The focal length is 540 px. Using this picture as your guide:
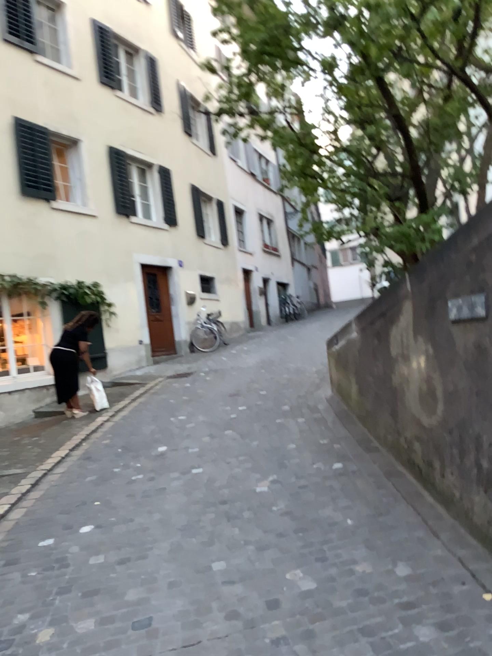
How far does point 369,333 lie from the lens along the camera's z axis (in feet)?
15.7

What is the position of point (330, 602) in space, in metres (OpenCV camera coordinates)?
(0.40, 1.30, 2.50)

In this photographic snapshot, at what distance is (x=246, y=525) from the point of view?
347cm

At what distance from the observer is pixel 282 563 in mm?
2938

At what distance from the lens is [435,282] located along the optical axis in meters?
3.16

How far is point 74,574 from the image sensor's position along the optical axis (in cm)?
317

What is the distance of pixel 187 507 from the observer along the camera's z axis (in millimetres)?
3900

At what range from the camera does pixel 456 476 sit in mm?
3068

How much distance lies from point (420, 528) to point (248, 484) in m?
1.45

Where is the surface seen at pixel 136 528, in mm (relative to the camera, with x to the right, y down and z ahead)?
(-742, 1409, 3686)

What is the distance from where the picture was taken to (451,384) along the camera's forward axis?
10.1ft

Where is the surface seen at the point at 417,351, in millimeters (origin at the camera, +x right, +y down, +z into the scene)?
(1152, 202, 3611)

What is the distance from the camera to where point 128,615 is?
104 inches

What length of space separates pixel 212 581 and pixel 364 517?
1.02m

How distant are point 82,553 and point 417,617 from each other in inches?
82.6
